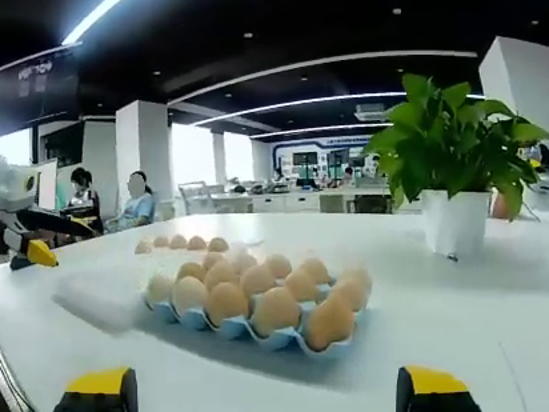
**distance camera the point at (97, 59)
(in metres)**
2.514 m

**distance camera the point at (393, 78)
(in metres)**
3.914 m

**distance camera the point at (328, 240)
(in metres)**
0.672 m

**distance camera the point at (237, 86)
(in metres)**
4.315 m

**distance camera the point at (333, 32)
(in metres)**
2.785 m

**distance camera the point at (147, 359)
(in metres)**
0.212 m

